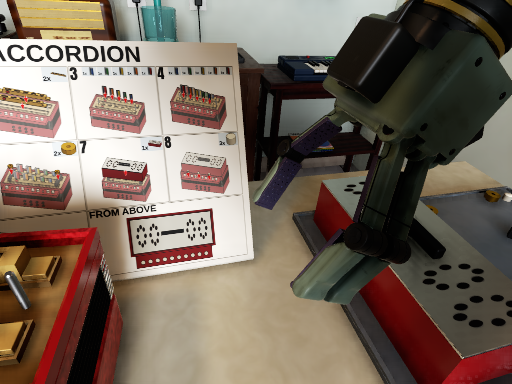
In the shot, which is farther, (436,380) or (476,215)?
(476,215)

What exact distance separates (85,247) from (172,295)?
167 millimetres

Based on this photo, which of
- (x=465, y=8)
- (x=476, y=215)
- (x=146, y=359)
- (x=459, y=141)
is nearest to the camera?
(x=465, y=8)

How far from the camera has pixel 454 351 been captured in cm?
27.9

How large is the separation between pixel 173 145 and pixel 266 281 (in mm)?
222

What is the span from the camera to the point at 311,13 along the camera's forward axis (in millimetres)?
1693

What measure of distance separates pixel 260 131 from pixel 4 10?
4.246 ft

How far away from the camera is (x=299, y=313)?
396mm

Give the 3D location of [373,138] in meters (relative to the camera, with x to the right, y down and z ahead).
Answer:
(0.780, -0.355, 2.101)

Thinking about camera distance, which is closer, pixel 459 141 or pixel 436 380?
pixel 459 141

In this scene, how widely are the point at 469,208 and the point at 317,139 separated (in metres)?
0.502

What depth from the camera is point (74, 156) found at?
0.388 metres

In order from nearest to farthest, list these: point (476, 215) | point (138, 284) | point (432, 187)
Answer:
1. point (138, 284)
2. point (476, 215)
3. point (432, 187)

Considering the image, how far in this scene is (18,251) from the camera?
245 mm

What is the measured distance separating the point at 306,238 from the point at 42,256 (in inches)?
13.61

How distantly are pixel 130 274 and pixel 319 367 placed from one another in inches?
10.19

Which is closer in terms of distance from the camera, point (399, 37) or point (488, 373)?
point (399, 37)

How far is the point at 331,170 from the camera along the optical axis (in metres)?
2.268

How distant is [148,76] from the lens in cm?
40.3

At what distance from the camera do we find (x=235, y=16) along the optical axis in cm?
160.5

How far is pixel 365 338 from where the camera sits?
1.184ft

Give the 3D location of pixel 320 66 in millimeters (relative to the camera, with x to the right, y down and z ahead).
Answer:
(317, -616, 1554)

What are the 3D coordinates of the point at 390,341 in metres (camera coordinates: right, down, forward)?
(0.155, 0.172, 0.365)
